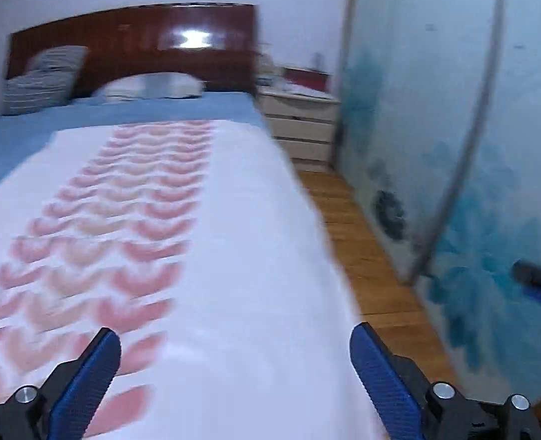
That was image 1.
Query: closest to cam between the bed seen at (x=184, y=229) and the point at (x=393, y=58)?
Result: bed seen at (x=184, y=229)
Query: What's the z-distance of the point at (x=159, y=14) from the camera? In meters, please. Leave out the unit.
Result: 1.60
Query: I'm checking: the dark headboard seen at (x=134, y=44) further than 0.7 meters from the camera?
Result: yes
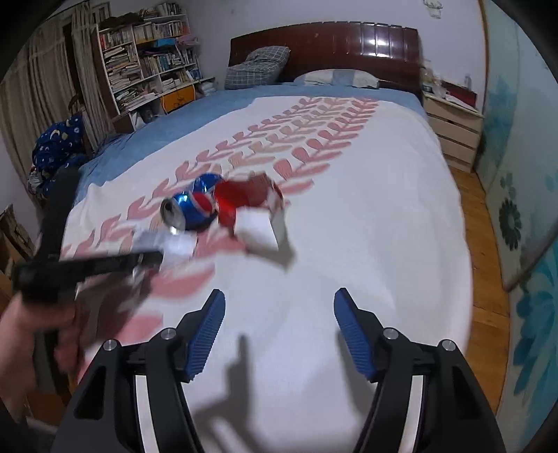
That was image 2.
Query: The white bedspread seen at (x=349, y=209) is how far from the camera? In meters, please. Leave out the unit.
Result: 0.25
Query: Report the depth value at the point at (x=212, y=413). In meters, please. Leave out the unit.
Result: 0.11
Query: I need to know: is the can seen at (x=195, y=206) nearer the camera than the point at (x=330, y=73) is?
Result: yes
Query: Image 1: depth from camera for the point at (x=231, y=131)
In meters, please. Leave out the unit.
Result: 0.98
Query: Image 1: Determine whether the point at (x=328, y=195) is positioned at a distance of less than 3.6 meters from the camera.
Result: yes
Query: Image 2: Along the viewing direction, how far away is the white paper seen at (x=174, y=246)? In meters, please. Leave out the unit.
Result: 0.24
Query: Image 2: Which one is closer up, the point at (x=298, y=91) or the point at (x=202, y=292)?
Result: point at (x=202, y=292)
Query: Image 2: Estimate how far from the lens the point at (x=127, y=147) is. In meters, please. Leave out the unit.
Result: 0.87
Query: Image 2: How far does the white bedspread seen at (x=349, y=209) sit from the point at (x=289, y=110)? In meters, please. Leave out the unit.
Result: 0.65
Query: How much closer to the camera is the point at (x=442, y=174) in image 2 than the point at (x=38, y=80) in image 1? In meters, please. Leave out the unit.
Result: 0.98
